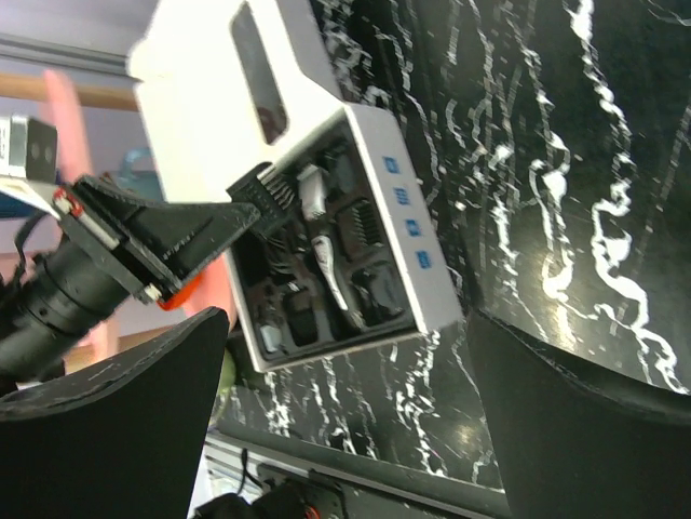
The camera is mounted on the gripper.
Query: How far must the end effector move forward until its tips are level with the box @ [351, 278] in cm?
Result: 17.0
Query: Measure the sideways offset of the box from the jaws. Give it in cm. Use signs: + is right.
Result: +0.4
